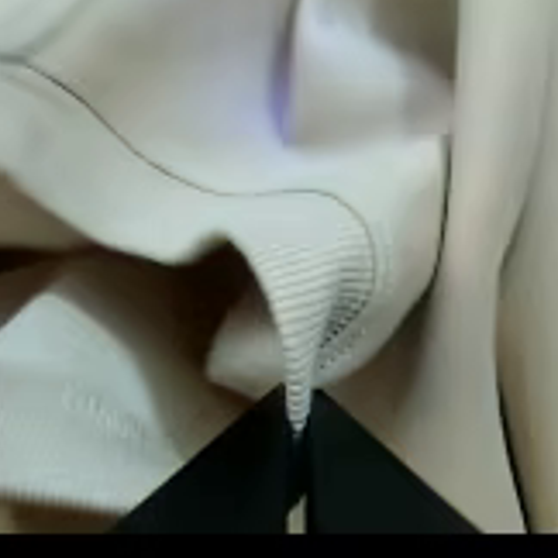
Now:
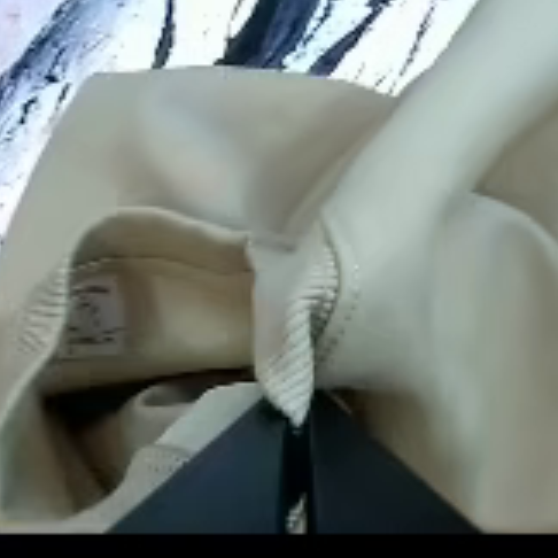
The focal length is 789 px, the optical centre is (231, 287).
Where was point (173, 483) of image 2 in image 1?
on the gripper
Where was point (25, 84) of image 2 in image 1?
out of view
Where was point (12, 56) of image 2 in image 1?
out of view
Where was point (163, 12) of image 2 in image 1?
out of view
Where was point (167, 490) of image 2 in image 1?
on the gripper
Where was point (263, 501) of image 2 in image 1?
on the gripper
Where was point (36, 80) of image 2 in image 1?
out of view
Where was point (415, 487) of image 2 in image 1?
on the gripper
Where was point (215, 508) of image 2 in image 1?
on the gripper
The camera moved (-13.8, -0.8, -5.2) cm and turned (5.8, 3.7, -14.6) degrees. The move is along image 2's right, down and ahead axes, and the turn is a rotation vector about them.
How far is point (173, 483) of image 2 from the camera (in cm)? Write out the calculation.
Match in image 1: it moves with the camera, so can't triangulate
Estimated depth ≈ 11.6 cm
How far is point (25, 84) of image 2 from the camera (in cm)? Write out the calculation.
Match in image 1: out of view, so can't triangulate
Estimated depth ≈ 43.9 cm
